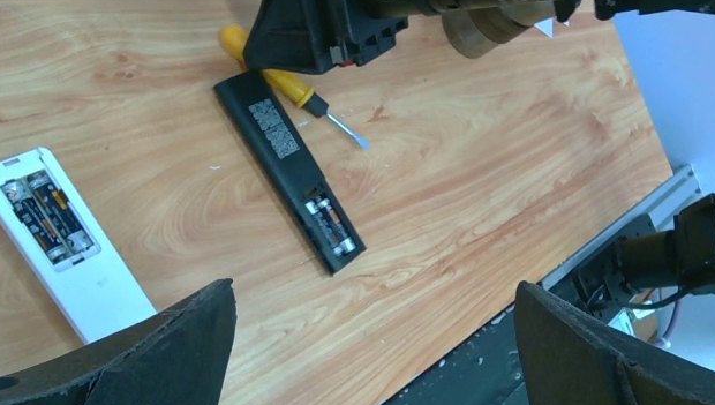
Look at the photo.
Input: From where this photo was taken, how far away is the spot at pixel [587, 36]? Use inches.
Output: 26.5
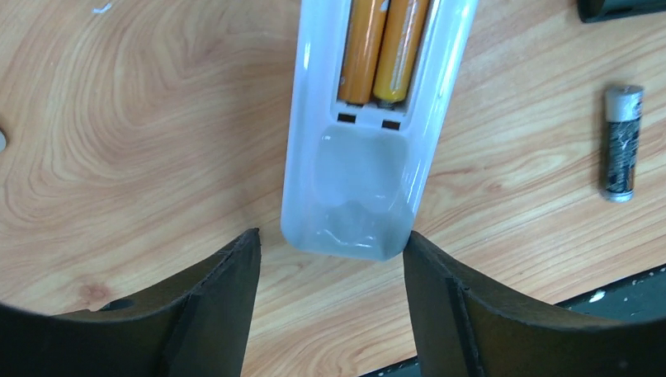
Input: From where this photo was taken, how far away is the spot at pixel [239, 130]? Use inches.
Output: 5.2
